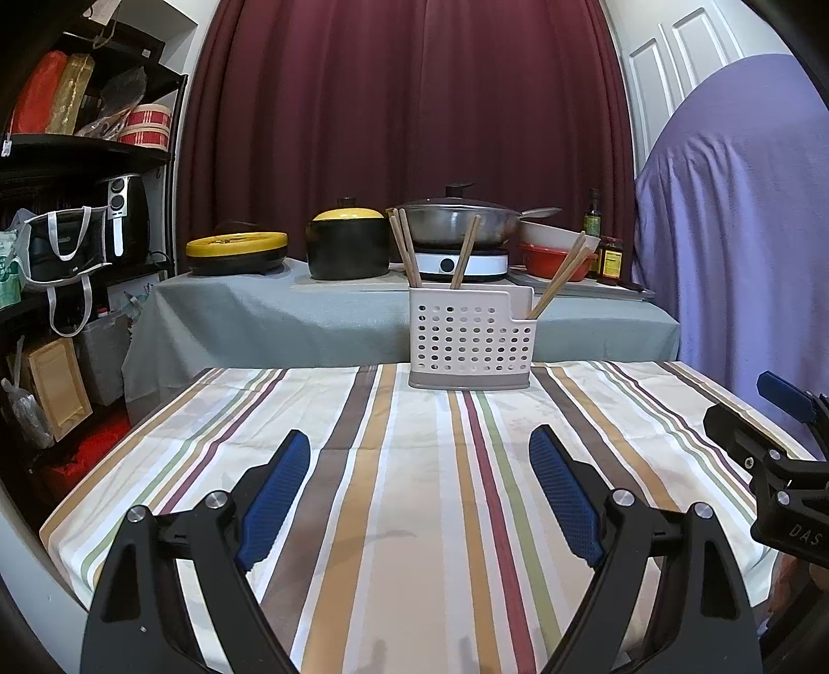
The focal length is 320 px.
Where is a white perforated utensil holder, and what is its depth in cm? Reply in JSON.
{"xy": [473, 335], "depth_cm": 43.8}
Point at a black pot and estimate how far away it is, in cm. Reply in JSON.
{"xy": [346, 239], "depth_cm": 68.4}
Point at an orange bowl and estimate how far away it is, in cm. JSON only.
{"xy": [542, 263], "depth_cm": 71.3}
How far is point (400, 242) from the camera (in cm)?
39.2
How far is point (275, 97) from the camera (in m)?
0.818
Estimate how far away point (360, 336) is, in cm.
60.1
